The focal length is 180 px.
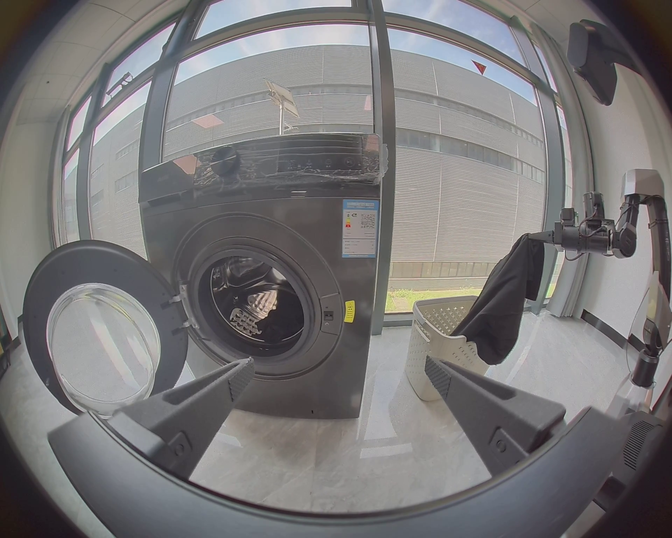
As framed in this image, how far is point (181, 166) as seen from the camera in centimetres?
29.2

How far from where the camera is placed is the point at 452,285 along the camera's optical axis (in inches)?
42.07

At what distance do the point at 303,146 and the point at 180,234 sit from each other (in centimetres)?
34.0

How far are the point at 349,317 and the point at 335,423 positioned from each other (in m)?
0.473

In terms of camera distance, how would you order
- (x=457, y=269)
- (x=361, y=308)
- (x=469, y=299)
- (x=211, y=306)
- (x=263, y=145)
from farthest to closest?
(x=457, y=269)
(x=469, y=299)
(x=211, y=306)
(x=361, y=308)
(x=263, y=145)

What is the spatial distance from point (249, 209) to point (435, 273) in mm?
1072

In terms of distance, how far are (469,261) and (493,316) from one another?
77.2 cm

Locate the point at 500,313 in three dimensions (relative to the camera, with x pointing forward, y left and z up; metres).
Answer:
(0.381, -0.450, -0.123)

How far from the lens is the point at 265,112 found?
0.783 meters

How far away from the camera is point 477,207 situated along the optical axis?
2.970 ft

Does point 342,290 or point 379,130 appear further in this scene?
point 379,130

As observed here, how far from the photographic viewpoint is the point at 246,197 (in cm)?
31.6

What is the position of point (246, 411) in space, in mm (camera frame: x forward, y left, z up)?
(534, 338, -540)

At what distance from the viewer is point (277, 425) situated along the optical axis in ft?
1.670

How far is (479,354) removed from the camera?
445 millimetres

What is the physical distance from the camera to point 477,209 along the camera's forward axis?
2.985 ft

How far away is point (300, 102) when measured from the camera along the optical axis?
755 millimetres

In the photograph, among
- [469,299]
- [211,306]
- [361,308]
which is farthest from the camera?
[469,299]

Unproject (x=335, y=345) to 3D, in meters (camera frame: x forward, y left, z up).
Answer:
(0.424, -0.001, -0.190)

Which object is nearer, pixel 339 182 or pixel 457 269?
pixel 339 182

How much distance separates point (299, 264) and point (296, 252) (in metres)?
0.027

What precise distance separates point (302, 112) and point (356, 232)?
89.9 centimetres

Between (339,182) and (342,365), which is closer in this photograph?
(339,182)
